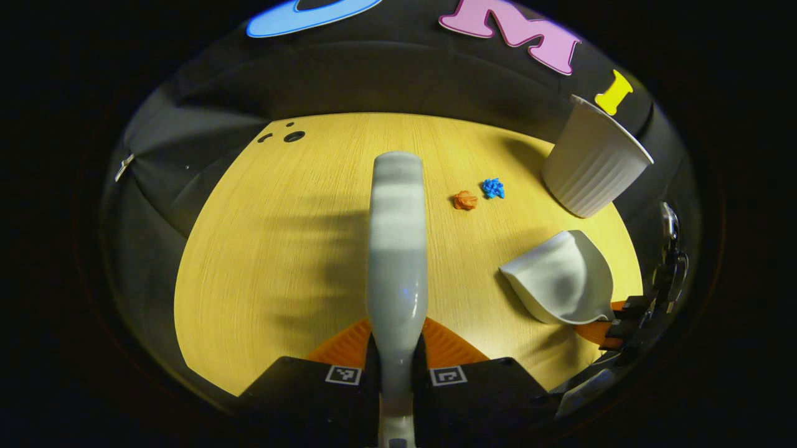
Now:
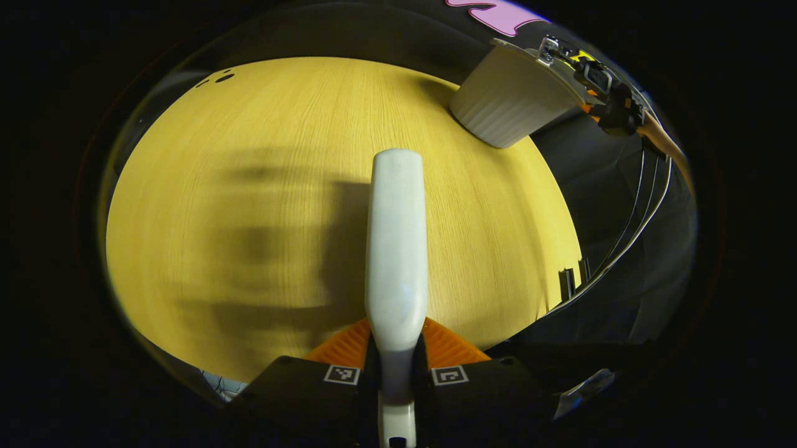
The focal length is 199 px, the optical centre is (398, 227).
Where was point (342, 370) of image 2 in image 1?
on the gripper
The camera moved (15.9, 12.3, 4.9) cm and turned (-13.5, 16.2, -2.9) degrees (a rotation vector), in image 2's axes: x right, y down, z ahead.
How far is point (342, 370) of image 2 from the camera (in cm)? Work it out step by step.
In image 1: it moves with the camera, so can't triangulate
Estimated depth ~ 6.2 cm
